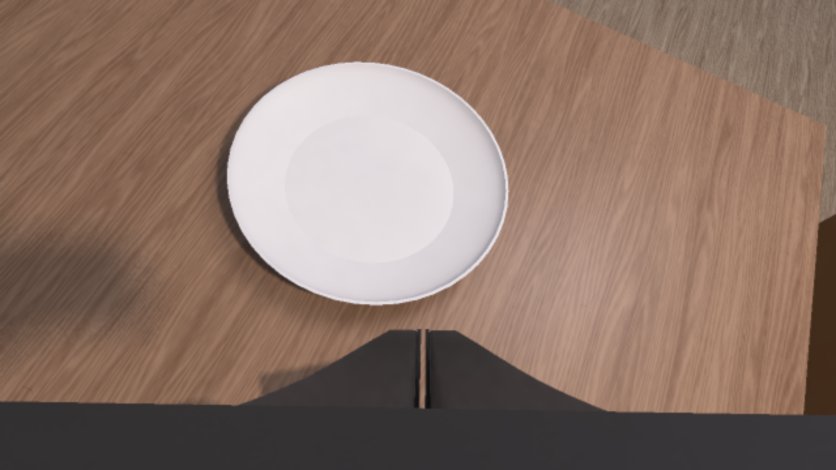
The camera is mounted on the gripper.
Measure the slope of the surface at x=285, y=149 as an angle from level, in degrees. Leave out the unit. 21
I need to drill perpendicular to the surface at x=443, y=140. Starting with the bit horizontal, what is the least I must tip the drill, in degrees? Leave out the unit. 68
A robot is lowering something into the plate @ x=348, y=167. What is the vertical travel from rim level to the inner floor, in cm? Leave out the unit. 2.6
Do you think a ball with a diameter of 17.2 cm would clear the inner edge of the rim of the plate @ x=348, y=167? yep
